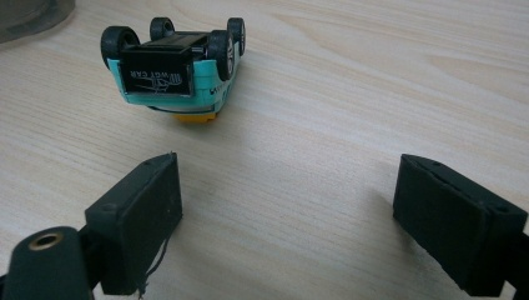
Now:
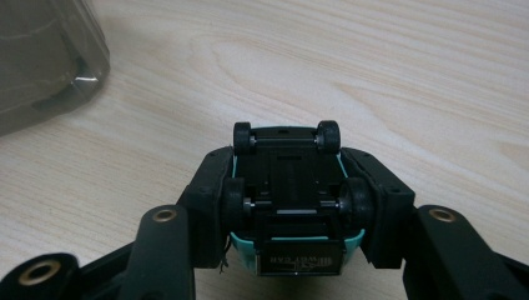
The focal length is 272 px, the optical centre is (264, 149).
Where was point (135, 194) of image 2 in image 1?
[80, 93]
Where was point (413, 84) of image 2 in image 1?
[349, 13]
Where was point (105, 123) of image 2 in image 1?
[66, 45]
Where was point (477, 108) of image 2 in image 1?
[409, 30]
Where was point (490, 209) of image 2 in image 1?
[412, 105]
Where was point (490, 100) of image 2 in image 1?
[424, 24]
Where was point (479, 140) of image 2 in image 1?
[408, 54]
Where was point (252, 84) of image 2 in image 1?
[198, 16]
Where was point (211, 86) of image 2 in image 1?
hidden
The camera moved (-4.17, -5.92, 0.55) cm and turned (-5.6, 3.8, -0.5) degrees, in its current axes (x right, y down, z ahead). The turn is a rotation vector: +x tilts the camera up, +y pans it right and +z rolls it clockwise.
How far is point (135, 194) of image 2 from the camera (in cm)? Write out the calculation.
Match in image 1: (80, 93)
Lens distortion: small
With the camera's turn undone = (80, 93) rotated by (5.6, -3.8, 0.5) degrees = (48, 59)
Disparity in y = 59 - 194 = -135 px
Pixels from centre = 59 - 149 = -90 px
Depth = (focal length * move down - pixels from centre * move ahead) / disparity = (272 * (-5.92) - (-90) * 0.55) / (-135) = (-1610.24 - (-49.5)) / (-135) = -1560.74 / (-135) = 11.6 cm
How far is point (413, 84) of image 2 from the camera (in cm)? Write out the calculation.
Match in image 1: (349, 13)
Lens distortion: small
With the camera's turn undone = (349, 13) rotated by (5.6, -3.8, 0.5) degrees = (335, -18)
Disparity in y = -18 - 84 = -102 px
Pixels from centre = -18 - 149 = -167 px
Depth = (focal length * move down - pixels from centre * move ahead) / disparity = (272 * (-5.92) - (-167) * 0.55) / (-102) = (-1610.24 - (-91.85)) / (-102) = -1518.39 / (-102) = 14.9 cm
